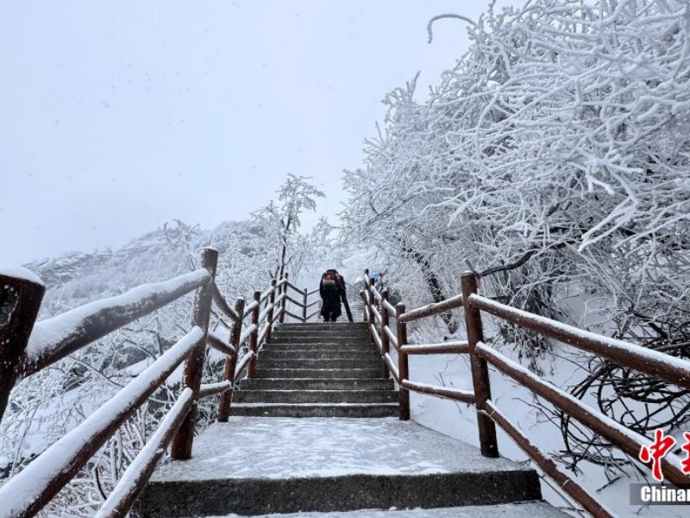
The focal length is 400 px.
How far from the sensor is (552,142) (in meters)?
3.41

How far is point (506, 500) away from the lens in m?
2.22

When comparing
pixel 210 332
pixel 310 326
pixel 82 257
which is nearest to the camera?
pixel 210 332

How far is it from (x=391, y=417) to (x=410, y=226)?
393cm

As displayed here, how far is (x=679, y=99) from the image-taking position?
2.68 m

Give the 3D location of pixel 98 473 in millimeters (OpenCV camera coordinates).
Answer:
(-2746, 2391, 4490)

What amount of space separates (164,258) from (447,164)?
41.1 feet

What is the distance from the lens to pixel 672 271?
13.8ft

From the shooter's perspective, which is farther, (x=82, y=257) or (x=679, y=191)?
(x=82, y=257)

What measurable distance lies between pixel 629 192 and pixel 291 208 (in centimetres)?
1601

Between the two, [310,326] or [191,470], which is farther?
[310,326]

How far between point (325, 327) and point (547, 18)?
7.00m

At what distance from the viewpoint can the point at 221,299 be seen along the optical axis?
3.08 metres

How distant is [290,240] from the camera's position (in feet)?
56.0

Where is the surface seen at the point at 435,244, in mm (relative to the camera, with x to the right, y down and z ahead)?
(1732, -272, 7564)

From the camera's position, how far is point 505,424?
2.32 metres

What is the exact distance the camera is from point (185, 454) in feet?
7.98

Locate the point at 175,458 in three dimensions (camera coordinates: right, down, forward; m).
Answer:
(-1.02, 1.20, 2.42)

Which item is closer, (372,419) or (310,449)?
(310,449)

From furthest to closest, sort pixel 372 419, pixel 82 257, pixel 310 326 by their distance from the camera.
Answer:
pixel 82 257 > pixel 310 326 > pixel 372 419

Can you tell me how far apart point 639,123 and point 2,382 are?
4.03 m

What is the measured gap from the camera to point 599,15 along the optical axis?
345 centimetres

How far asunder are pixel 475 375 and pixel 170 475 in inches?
75.9
